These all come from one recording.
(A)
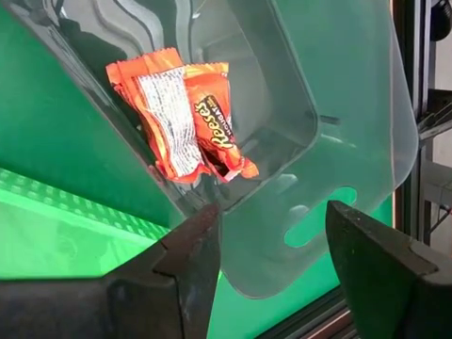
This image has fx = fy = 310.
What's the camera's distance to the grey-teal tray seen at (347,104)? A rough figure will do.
roughly 20 centimetres
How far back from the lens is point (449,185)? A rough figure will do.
roughly 35 centimetres
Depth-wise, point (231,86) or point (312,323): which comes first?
point (231,86)
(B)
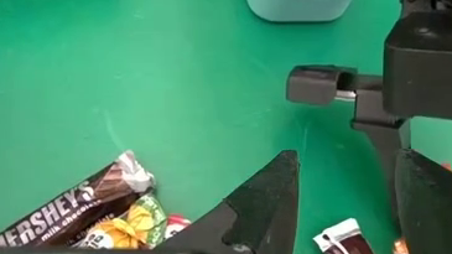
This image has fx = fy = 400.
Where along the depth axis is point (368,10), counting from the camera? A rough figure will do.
roughly 35 centimetres
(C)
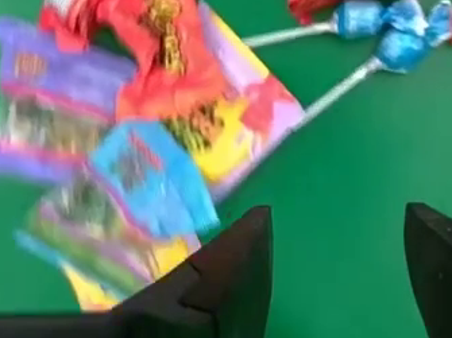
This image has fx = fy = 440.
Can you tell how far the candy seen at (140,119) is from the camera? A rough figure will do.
roughly 21 centimetres
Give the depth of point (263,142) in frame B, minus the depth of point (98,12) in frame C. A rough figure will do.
6 centimetres
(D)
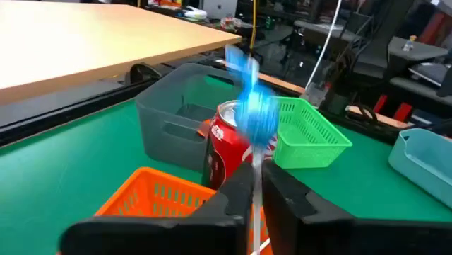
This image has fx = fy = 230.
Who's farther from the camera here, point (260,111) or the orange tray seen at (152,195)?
the orange tray seen at (152,195)
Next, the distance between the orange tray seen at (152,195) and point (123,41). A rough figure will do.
roughly 60 centimetres
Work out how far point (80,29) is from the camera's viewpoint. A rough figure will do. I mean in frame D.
roughly 71 centimetres
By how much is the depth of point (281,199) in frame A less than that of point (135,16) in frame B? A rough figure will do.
11 centimetres
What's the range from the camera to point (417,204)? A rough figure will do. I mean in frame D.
roughly 33 centimetres
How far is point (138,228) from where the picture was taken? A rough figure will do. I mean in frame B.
roughly 22 centimetres
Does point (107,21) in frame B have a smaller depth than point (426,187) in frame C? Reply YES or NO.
NO
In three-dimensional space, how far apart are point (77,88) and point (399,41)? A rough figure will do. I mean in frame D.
roughly 98 centimetres
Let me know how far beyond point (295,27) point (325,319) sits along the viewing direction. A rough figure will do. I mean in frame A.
roughly 11 centimetres
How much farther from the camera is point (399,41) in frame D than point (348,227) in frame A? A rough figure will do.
70 centimetres
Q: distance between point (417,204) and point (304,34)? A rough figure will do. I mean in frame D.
roughly 78 centimetres
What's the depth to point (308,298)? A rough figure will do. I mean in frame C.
roughly 24 centimetres
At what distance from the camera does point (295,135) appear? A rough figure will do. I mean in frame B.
roughly 28 centimetres
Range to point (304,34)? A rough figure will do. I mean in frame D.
roughly 93 centimetres
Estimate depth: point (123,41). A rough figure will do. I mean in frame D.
roughly 67 centimetres
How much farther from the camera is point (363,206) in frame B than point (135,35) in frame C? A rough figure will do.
4 centimetres
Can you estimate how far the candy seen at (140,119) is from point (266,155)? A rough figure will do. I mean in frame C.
roughly 7 centimetres
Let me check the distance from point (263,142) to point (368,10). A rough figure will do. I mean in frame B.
roughly 18 centimetres
